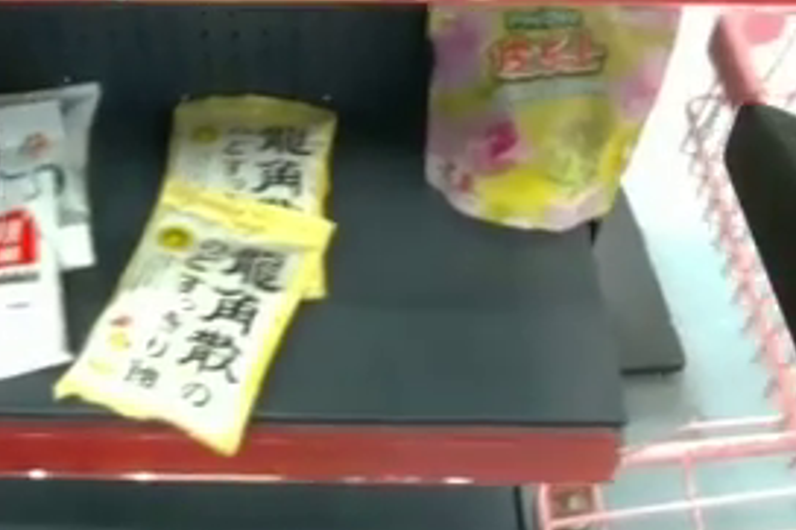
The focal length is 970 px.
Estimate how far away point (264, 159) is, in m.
0.761
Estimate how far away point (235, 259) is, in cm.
69.9
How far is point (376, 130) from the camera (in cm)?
80.4
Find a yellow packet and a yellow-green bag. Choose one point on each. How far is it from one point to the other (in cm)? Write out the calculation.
Yellow packet: pixel (226, 270), depth ~ 69.3 cm
Yellow-green bag: pixel (548, 103), depth ~ 68.8 cm
Difference in the image plane ~ 25.8 cm
Depth difference = 69.3 - 68.8 = 0.5 cm
Distance = sqrt(difference in the image plane**2 + depth difference**2) = sqrt(25.8**2 + 0.5**2) = 25.8 cm
